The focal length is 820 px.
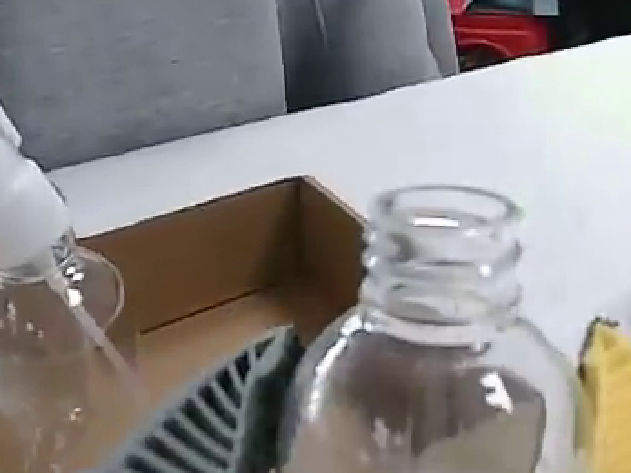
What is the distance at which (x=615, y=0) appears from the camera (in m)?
1.678

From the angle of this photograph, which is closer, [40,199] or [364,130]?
[40,199]

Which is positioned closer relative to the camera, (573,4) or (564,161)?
(564,161)

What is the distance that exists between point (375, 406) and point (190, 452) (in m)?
0.024

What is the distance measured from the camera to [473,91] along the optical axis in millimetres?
557

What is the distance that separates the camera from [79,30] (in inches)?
18.20

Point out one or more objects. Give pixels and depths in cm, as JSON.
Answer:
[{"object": "uncapped bottle", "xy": [431, 430], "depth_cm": 10.3}]

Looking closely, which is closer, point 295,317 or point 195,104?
point 295,317

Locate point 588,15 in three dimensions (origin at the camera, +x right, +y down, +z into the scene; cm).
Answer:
(60.4, -48.9, 175.2)

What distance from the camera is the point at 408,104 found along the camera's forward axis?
54.0cm

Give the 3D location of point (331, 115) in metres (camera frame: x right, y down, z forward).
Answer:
(0.010, -0.079, 0.531)

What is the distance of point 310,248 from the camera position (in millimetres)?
362

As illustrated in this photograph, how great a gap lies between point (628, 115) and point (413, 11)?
172 millimetres

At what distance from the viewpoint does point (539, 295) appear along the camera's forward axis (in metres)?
0.356

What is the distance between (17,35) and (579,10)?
1.576 metres

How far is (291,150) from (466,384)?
39.5cm

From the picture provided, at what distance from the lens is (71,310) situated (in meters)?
0.227

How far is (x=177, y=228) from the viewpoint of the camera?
0.336m
